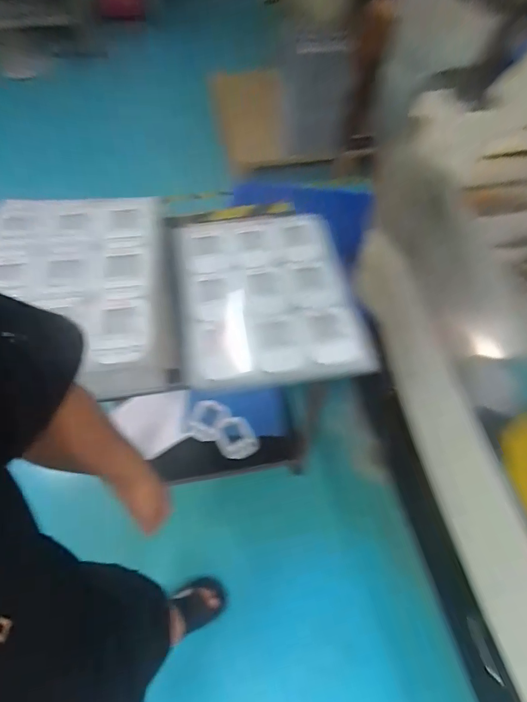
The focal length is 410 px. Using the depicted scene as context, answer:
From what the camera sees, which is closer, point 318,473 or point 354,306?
point 354,306

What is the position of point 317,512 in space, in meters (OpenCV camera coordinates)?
(0.154, 0.463, 1.172)

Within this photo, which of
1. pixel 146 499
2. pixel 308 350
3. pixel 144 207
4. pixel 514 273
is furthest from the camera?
pixel 514 273

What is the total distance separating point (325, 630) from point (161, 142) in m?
1.30

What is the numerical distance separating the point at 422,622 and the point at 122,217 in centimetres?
121.1

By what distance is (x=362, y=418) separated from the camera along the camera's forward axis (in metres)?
1.16

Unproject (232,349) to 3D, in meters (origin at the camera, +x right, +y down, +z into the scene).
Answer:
(-0.056, -0.002, 0.745)

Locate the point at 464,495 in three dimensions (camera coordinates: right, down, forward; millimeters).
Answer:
(350, 252, 714)

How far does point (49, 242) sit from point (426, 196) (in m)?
0.71

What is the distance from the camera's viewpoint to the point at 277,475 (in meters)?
1.20

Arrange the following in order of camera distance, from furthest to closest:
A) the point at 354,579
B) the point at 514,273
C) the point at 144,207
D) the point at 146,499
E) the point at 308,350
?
the point at 354,579
the point at 514,273
the point at 144,207
the point at 308,350
the point at 146,499

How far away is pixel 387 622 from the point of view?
1079 mm

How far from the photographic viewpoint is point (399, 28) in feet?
5.33

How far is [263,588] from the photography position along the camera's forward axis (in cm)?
112.4

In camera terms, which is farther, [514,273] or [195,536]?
[195,536]

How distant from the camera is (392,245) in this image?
84.9cm

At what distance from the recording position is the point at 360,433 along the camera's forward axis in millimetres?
1164

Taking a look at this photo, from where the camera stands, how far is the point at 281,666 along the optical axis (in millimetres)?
1076

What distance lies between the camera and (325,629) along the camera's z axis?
109.8 centimetres

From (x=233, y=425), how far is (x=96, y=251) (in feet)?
2.20

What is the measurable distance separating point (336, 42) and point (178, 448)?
179.9 centimetres

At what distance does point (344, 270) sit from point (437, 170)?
246mm
